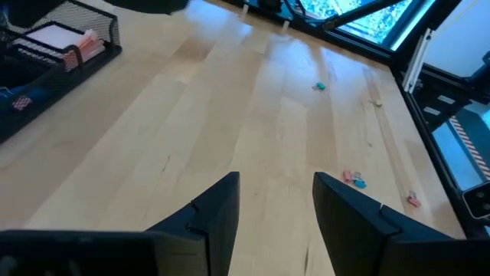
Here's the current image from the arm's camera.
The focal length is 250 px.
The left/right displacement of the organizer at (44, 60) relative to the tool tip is 233 mm to the left.
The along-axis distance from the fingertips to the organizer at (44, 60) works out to 186 mm.
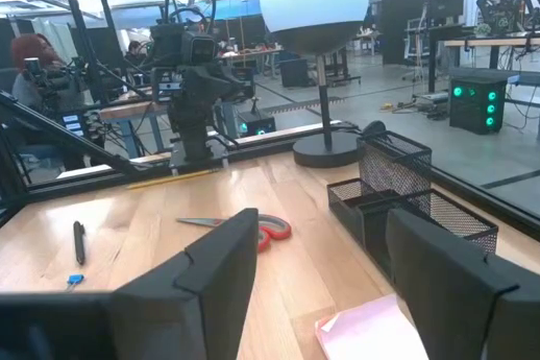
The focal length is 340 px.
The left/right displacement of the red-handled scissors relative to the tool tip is 45 mm to the left.
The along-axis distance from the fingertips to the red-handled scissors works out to 323 mm.
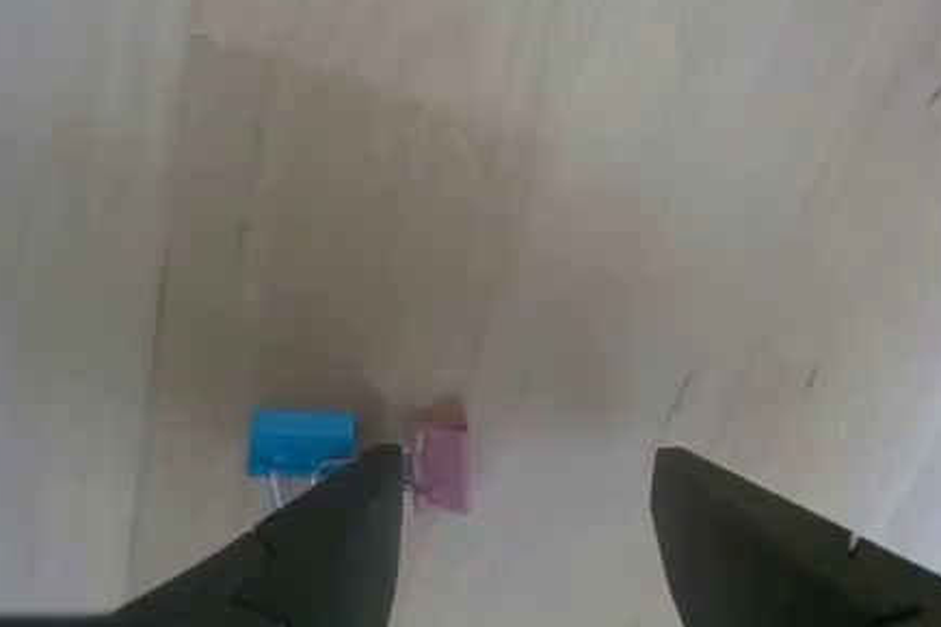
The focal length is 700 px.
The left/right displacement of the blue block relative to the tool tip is 35 mm to the left.
